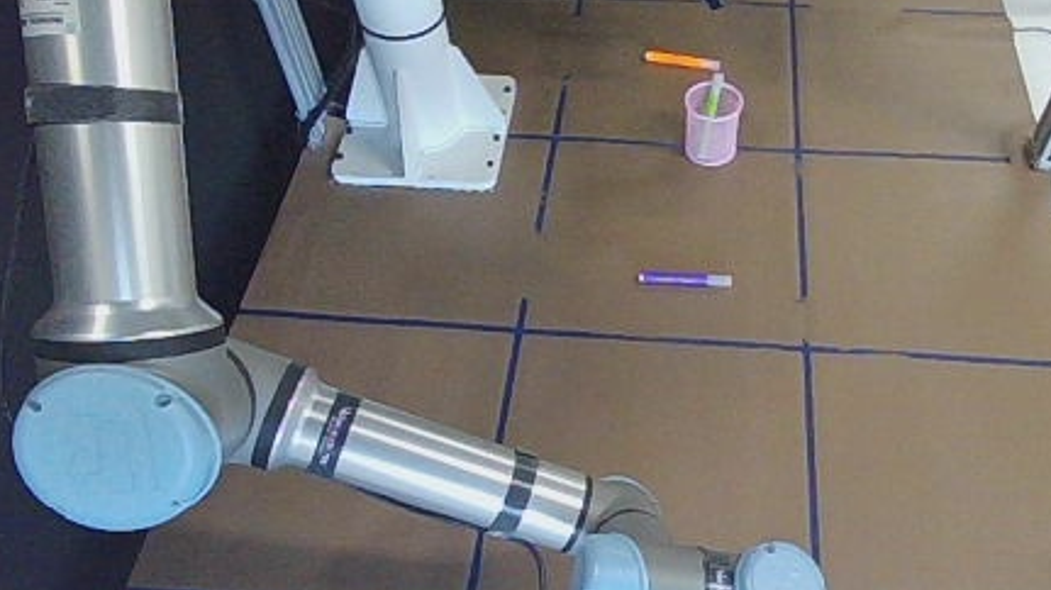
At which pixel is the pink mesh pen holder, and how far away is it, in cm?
(710, 120), 145.5 cm
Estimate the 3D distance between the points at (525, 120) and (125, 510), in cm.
106.5
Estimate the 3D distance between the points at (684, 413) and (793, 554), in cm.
47.6
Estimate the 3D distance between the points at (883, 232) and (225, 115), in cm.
102.7
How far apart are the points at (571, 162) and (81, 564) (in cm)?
88.6
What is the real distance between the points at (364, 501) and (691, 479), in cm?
40.3
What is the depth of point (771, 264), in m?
1.332
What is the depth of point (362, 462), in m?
0.760
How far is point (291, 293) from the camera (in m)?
1.293
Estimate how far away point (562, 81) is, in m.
1.566
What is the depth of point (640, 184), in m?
1.427
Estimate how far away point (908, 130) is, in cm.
150.3
